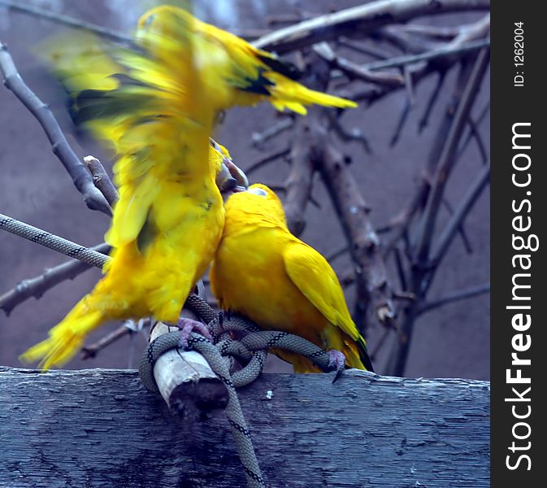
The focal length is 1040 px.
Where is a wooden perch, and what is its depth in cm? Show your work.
Position in the image: (187, 379)
Opposite edges: (154, 325), (207, 411)
Span in pixels = sqrt((207 - 154)^2 + (411 - 325)^2) = 101 px
Physical span: about 7.5 cm
Distance = focal length * physical span / span in pixels = 1040 * 7.5 / 101 = 77.2 cm
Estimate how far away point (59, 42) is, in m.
0.92
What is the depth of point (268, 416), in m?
0.87
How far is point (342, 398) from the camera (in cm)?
87.3
